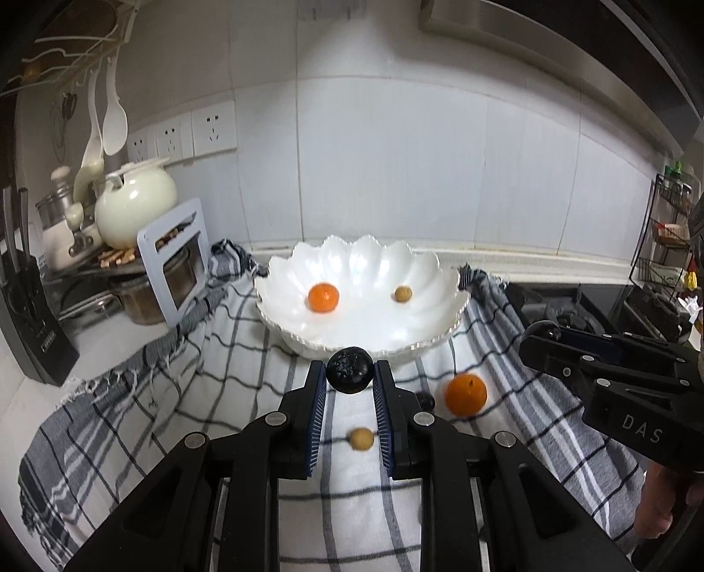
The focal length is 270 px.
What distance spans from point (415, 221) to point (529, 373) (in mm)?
326

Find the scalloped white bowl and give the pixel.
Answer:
(440, 325)

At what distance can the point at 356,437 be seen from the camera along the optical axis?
0.727 ft

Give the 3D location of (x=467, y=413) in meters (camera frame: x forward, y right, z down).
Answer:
(0.238, 0.120, 0.116)

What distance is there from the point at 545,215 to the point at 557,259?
0.390 ft

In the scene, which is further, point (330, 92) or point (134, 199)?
point (330, 92)

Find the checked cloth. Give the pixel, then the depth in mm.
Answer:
(229, 383), 281 mm

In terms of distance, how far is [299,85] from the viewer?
1.081 ft

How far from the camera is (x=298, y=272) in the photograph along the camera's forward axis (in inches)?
16.46

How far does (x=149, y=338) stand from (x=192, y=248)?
0.177 metres

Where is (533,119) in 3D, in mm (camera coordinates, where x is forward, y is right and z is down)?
(341, 356, -346)

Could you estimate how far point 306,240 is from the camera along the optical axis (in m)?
0.491

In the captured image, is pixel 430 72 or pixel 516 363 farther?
pixel 430 72

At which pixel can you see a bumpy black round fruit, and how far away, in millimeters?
(350, 368), 117 millimeters

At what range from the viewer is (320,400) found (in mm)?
97

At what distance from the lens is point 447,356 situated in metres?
0.315

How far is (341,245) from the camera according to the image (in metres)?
0.463

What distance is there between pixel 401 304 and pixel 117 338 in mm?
490

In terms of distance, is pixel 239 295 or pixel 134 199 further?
pixel 239 295

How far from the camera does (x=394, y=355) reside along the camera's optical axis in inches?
9.92
